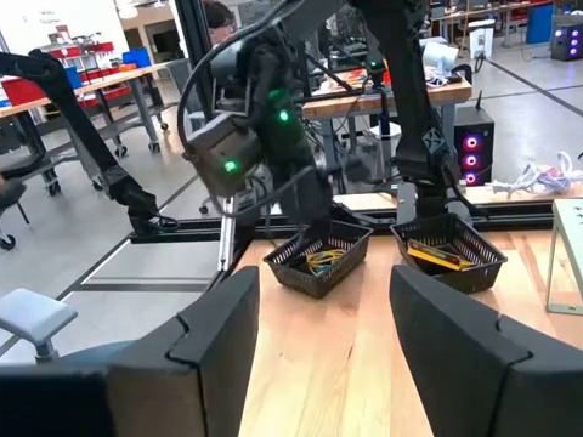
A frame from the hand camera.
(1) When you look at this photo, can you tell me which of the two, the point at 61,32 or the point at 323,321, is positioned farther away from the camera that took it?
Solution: point at 61,32
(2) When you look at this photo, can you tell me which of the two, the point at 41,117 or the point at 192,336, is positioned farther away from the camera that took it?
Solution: point at 41,117
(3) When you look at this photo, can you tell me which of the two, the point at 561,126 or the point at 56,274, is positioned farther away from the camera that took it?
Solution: point at 561,126
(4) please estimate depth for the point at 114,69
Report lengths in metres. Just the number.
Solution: 4.53
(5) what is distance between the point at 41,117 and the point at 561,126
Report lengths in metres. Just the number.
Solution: 5.06
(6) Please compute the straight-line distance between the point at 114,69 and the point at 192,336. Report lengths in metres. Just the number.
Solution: 5.20
